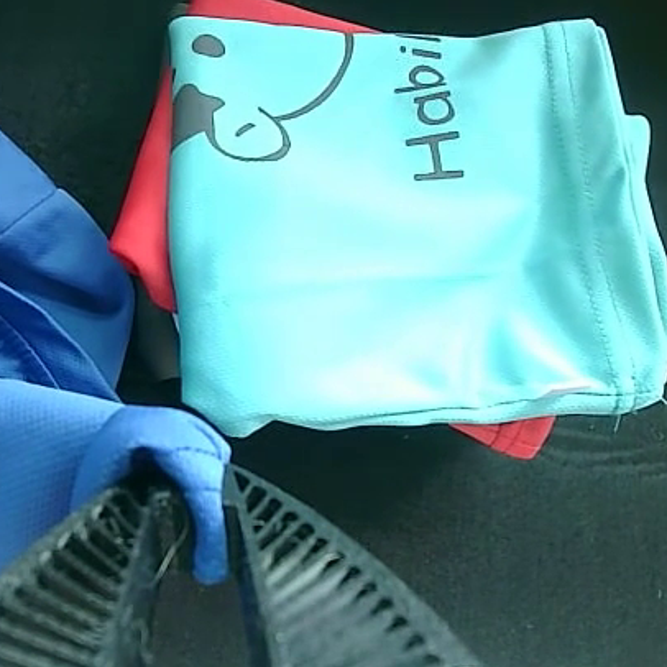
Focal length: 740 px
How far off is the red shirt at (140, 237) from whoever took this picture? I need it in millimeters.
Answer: 242 mm
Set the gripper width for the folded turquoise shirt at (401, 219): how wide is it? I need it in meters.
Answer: 0.165 m
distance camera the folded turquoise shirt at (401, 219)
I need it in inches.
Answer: 9.9 in
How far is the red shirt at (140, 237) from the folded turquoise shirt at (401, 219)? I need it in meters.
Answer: 0.088 m
